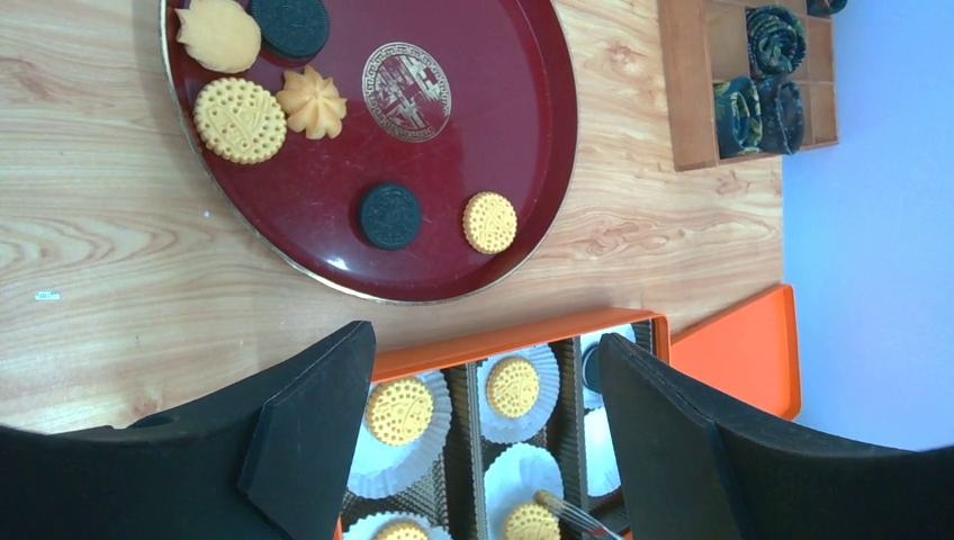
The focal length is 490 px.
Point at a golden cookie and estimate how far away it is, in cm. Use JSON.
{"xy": [236, 111], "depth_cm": 27.4}
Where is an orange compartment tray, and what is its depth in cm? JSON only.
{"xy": [737, 351], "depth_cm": 63.7}
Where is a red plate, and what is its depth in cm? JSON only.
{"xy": [485, 140], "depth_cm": 38.9}
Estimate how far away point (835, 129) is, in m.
0.700
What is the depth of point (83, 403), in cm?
24.8
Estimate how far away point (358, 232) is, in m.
0.328
